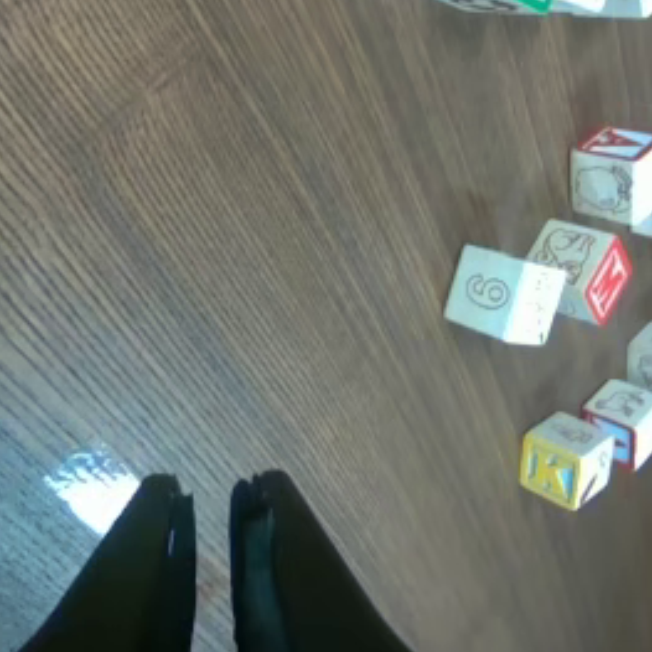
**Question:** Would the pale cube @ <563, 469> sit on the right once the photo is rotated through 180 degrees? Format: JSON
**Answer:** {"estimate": "no"}

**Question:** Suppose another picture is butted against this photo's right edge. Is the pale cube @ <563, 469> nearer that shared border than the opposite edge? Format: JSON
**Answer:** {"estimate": "yes"}

